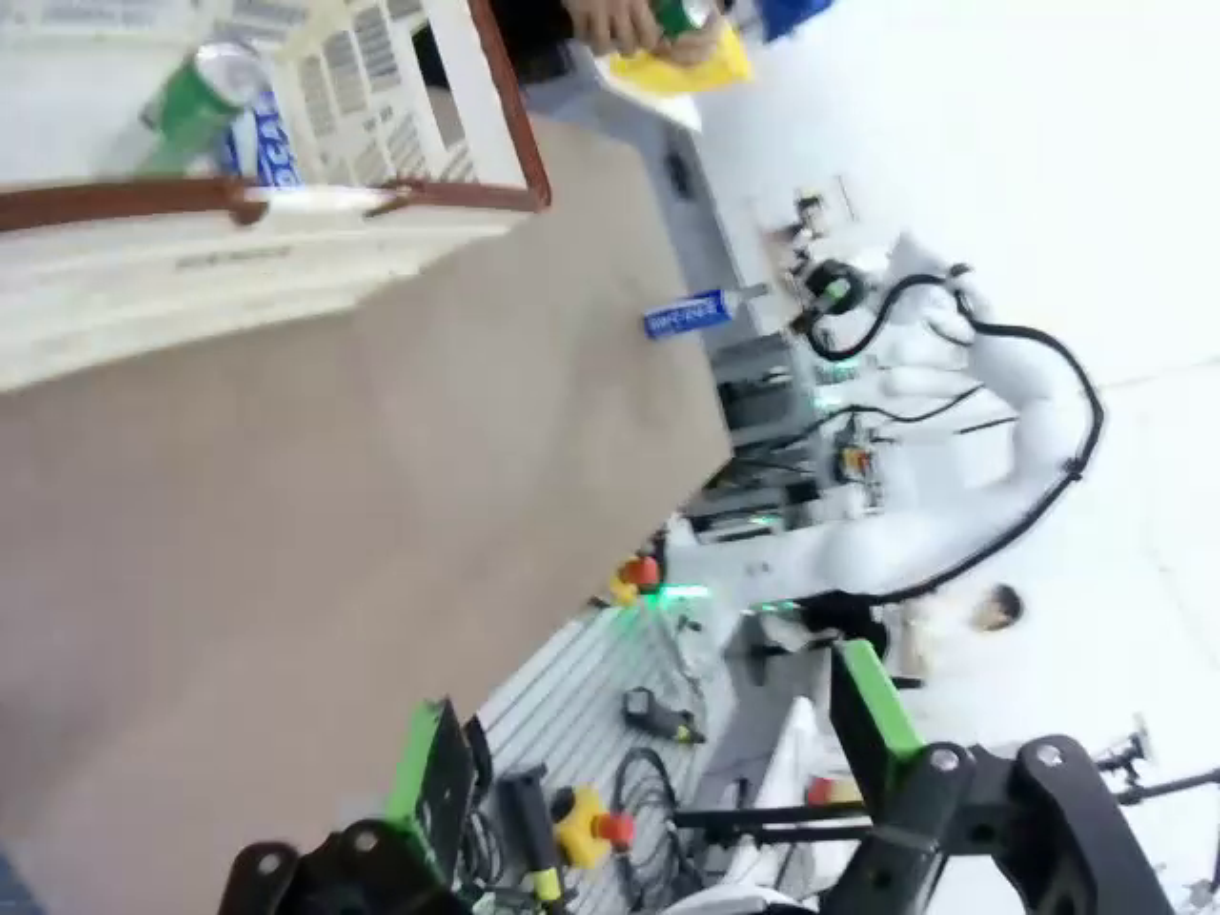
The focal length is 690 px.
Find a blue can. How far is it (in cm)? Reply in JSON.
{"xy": [706, 309], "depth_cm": 101.4}
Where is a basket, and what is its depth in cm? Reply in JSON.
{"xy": [117, 267], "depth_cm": 21.8}
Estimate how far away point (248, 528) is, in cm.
40.9
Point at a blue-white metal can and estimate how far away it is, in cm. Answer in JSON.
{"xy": [256, 151], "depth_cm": 39.9}
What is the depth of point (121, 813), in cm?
27.9
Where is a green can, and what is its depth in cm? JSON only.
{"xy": [218, 81], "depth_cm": 27.8}
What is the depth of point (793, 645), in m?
3.828
